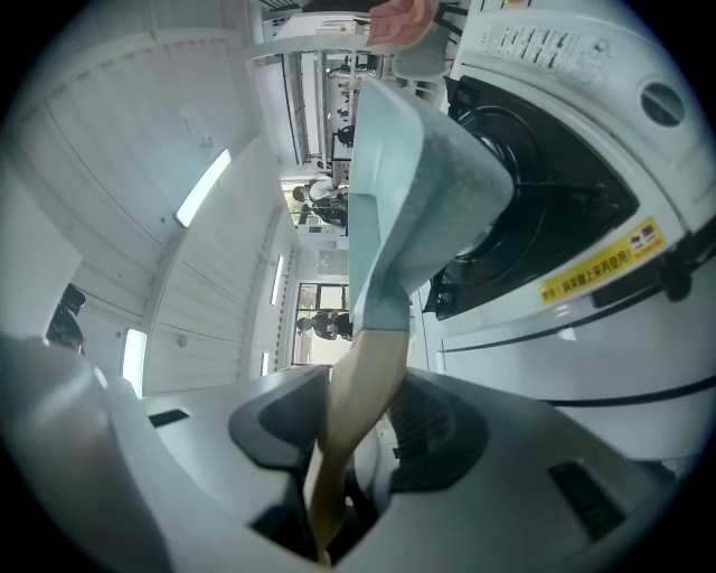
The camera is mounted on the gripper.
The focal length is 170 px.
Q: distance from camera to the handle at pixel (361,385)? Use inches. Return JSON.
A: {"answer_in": 2.8}
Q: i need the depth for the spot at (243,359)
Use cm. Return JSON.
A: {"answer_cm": 245.9}
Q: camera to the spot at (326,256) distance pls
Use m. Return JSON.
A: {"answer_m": 4.998}
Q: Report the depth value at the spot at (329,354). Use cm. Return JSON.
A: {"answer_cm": 465.7}
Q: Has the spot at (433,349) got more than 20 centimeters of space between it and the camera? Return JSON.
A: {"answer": true}
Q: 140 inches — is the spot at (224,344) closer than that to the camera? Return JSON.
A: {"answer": true}
